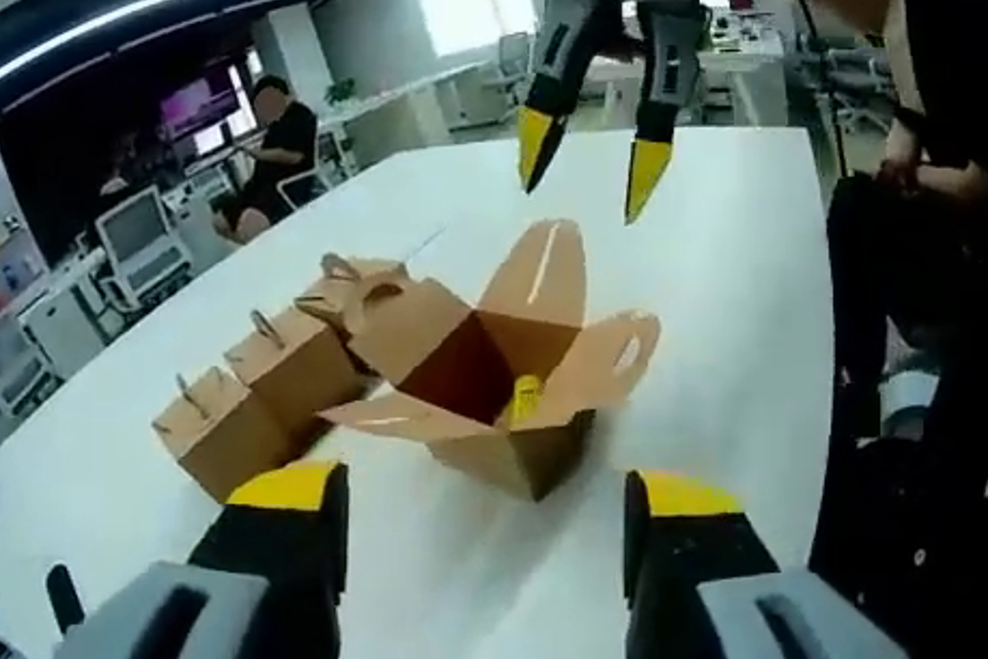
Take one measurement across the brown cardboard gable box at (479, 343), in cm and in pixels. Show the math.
Actual span ~ 18.2 cm
Edge pixels: (403, 283), (587, 430)
Span in pixels = sqrt((587 - 403)**2 + (430 - 283)**2) = 236 px
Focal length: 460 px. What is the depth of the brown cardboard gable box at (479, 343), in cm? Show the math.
Distance = focal length * actual span / span in pixels = 460 * 18.2 / 236 = 35.5 cm
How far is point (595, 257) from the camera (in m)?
0.535
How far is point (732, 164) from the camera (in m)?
0.645
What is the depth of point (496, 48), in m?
4.910
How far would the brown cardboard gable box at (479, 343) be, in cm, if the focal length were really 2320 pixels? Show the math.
Distance = focal length * actual span / span in pixels = 2320 * 18.2 / 236 = 178.9 cm
